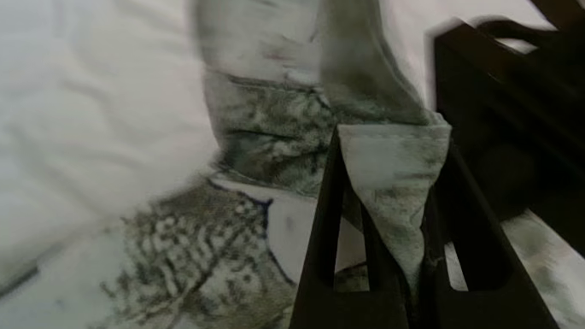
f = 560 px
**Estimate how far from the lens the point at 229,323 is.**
approx. 36 cm

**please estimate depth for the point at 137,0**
approx. 50 cm

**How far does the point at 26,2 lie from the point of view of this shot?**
approx. 48 cm

